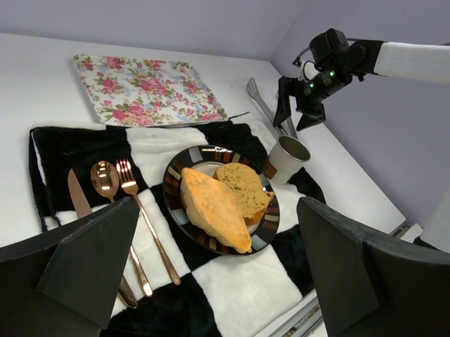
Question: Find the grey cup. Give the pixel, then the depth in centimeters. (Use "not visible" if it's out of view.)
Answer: (287, 158), 54 cm

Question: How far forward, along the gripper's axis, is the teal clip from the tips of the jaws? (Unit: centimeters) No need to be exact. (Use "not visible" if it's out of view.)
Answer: not visible

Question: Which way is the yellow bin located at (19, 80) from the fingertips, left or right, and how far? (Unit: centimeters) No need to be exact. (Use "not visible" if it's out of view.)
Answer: not visible

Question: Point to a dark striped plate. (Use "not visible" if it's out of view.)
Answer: (176, 205)

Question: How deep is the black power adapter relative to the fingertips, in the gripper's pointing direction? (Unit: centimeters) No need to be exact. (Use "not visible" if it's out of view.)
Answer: not visible

